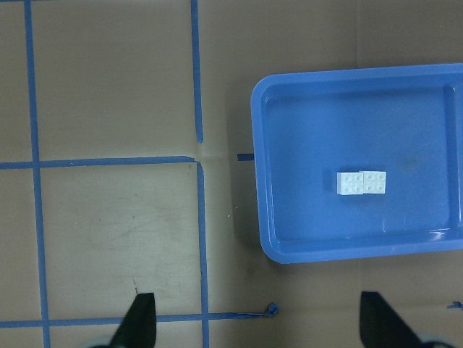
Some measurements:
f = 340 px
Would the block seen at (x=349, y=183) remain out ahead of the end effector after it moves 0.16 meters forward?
yep

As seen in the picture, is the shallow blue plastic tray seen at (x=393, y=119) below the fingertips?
nope

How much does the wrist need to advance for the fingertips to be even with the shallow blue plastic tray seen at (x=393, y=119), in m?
0.359 meters

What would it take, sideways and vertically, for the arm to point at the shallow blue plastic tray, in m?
0.225 meters to the right, 0.101 meters up

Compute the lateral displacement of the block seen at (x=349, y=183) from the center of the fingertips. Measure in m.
0.154 meters to the right

